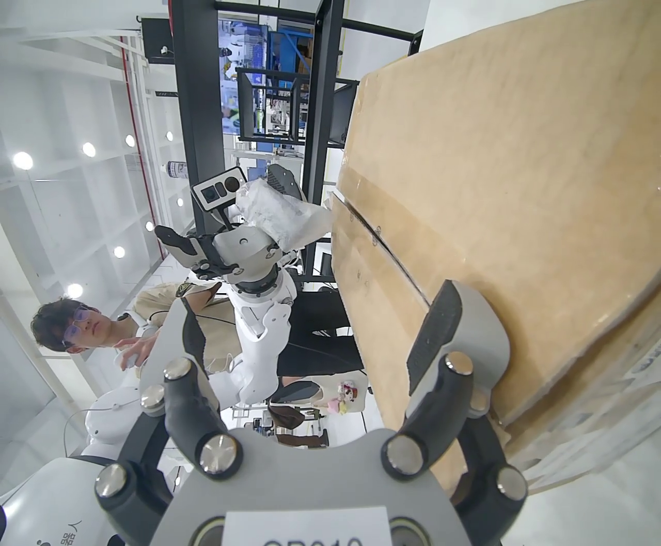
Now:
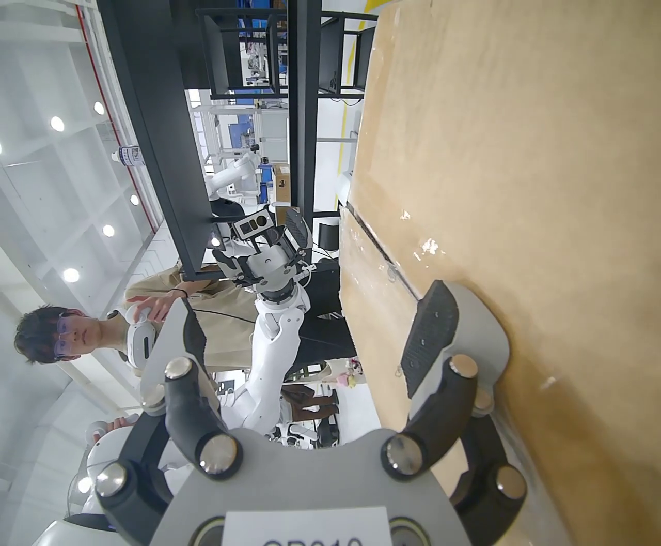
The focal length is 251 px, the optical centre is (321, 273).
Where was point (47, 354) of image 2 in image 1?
[58, 338]
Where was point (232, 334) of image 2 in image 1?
[231, 341]
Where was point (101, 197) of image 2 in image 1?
[117, 220]
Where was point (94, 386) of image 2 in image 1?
[75, 407]
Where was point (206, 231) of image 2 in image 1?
hidden
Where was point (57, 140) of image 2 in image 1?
[86, 164]
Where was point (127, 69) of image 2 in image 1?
[188, 104]
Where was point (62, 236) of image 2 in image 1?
[74, 252]
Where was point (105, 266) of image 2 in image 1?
[108, 286]
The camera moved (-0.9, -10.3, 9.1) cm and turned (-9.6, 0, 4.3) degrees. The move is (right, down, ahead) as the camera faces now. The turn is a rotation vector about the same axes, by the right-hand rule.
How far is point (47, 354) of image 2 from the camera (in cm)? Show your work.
Match in image 1: (58, 338)
Lens distortion: too large to triangulate
Depth by eye ≈ 78.8 cm
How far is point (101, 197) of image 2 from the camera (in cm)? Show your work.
Match in image 1: (117, 220)
Lens distortion: too large to triangulate
Depth by eye ≈ 418.1 cm
